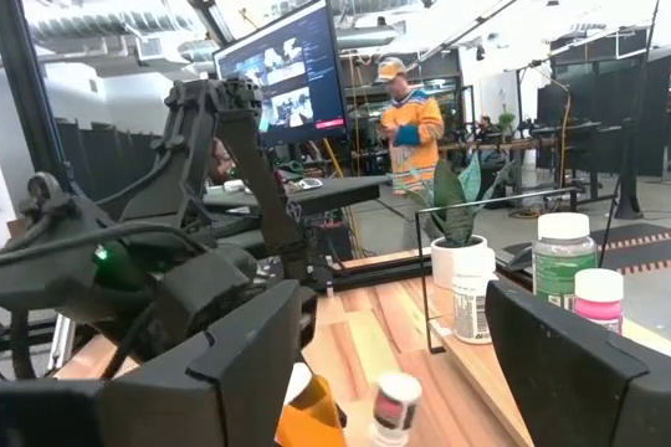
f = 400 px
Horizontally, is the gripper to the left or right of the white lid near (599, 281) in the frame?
left
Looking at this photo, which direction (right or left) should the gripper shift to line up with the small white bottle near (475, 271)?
right
